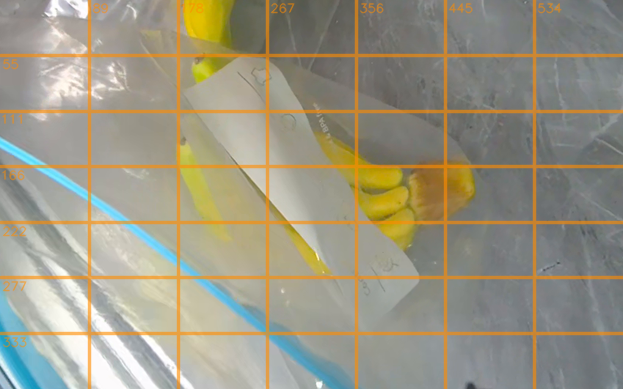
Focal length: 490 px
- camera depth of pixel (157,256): 15.6 inches
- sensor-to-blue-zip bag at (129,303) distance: 15.6 inches
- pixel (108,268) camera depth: 15.7 inches
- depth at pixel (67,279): 15.9 inches
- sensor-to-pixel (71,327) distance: 15.7 inches
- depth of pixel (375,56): 15.5 inches
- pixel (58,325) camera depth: 15.7 inches
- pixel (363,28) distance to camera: 15.6 inches
